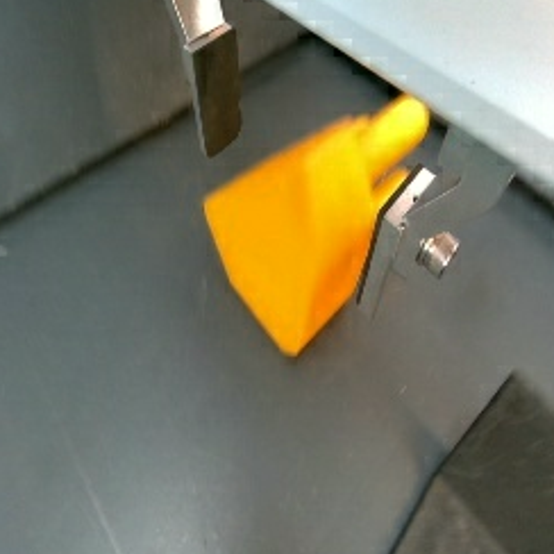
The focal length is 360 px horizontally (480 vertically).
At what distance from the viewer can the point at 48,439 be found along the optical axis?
140mm

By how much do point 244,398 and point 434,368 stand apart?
88 mm

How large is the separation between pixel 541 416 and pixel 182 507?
0.129 meters

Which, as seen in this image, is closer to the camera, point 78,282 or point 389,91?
point 78,282

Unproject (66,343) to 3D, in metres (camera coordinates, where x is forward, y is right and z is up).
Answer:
(0.158, -0.095, -0.023)

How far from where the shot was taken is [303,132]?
0.233 m

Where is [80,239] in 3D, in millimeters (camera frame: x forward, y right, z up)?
(184, -103, 15)

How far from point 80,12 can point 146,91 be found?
4.3 cm

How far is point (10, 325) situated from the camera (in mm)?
160

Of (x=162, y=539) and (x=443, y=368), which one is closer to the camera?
(x=162, y=539)

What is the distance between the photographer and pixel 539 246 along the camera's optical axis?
0.202 metres

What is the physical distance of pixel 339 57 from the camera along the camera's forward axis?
0.904 ft

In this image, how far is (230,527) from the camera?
0.131 metres

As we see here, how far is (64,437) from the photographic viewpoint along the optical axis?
0.141m

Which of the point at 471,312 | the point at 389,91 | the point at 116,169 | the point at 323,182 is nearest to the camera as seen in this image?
the point at 323,182

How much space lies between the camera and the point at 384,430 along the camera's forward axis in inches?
5.92

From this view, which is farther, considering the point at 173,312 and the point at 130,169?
the point at 130,169

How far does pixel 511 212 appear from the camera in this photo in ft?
0.698

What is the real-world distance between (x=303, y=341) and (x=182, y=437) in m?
0.057

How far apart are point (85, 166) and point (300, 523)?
0.588 ft

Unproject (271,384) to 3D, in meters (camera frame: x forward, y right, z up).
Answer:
(0.156, -0.003, -0.036)

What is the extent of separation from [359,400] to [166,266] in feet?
0.346

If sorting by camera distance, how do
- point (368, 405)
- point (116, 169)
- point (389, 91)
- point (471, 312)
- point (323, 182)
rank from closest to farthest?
point (323, 182)
point (368, 405)
point (471, 312)
point (116, 169)
point (389, 91)
